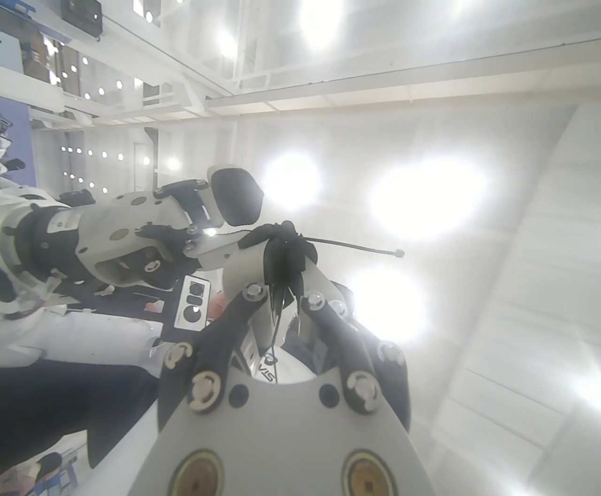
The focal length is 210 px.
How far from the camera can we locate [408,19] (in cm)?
475.6

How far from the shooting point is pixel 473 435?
5010 millimetres

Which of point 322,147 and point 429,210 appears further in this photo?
point 322,147

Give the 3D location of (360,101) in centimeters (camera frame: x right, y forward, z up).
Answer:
(190.8, 560.3, 387.5)

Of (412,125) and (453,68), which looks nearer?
(453,68)

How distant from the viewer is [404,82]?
4778mm

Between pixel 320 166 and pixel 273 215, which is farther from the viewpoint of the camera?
pixel 273 215

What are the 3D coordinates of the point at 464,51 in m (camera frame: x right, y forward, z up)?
(3.658, 4.370, 4.064)

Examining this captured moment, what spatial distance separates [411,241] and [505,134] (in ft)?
9.155

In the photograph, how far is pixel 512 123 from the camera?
433.3 centimetres

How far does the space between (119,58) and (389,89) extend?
274.12 inches

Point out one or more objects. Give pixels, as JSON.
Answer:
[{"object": "zip tie", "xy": [352, 245]}]

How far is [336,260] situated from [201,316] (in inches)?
246.63

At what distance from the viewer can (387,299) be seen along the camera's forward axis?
5.650 metres

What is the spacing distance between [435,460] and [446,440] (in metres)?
0.709

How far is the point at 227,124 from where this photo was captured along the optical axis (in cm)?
821.2

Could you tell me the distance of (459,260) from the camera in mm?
4864

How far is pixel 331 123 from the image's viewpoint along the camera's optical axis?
20.225ft
